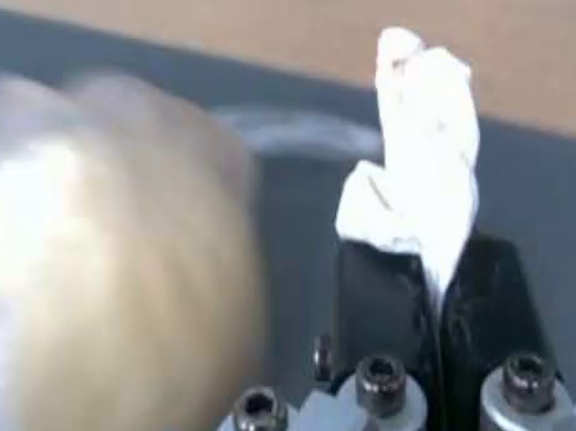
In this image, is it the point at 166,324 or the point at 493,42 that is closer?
the point at 166,324

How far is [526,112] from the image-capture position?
0.704 feet

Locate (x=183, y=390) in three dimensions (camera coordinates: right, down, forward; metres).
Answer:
(-0.021, 0.027, 0.128)

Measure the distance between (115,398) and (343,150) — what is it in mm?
111

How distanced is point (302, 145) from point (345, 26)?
0.202 ft

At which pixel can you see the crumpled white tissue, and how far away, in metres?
(417, 152), 0.121 metres

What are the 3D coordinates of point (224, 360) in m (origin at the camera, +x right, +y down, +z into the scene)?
(-0.014, 0.025, 0.139)

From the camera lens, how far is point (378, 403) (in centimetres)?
9.0

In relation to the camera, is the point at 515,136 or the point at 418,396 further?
the point at 515,136

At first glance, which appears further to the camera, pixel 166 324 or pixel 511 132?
pixel 511 132

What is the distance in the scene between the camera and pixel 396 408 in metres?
0.090

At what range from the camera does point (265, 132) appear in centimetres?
21.1

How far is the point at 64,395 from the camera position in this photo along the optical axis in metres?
0.110

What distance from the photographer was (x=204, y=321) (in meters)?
0.133

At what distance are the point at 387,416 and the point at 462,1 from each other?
0.204 m

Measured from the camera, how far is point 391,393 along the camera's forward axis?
0.293ft

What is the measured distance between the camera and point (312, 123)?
8.36 inches

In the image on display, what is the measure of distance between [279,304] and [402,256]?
6.1cm
